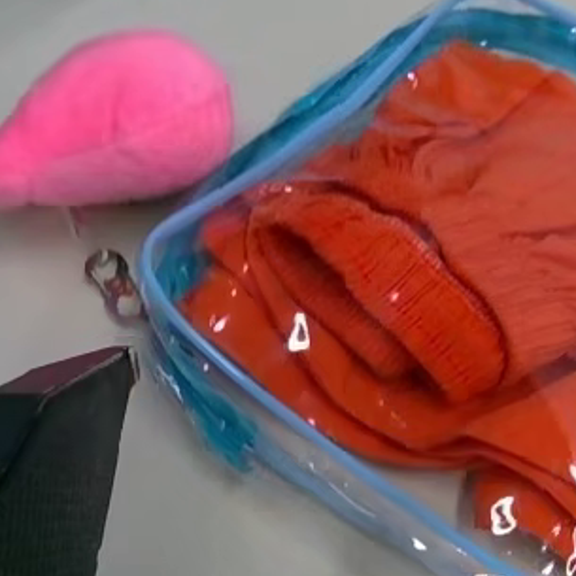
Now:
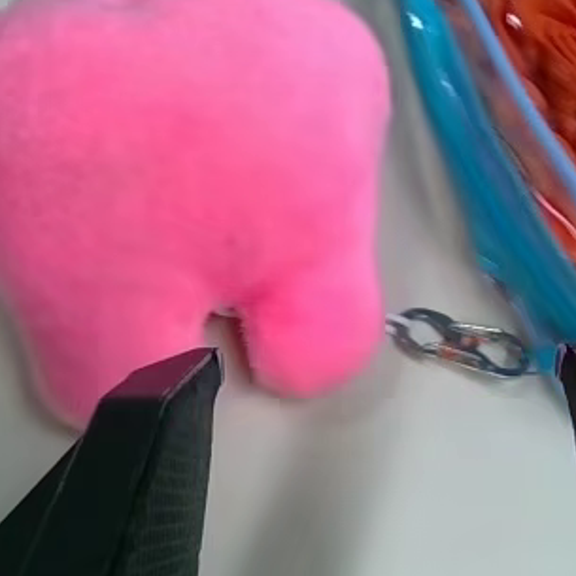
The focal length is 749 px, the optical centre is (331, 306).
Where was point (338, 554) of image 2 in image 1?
out of view
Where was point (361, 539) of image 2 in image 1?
out of view
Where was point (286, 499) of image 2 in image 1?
out of view
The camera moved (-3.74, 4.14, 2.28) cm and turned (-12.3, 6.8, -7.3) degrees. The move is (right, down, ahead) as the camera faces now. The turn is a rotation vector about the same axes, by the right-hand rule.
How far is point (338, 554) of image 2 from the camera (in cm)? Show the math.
Same point in image 1: out of view, so can't triangulate
Depth by eye ≈ 15.7 cm
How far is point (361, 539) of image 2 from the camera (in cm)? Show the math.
Same point in image 1: out of view, so can't triangulate
Depth by eye ≈ 16.0 cm
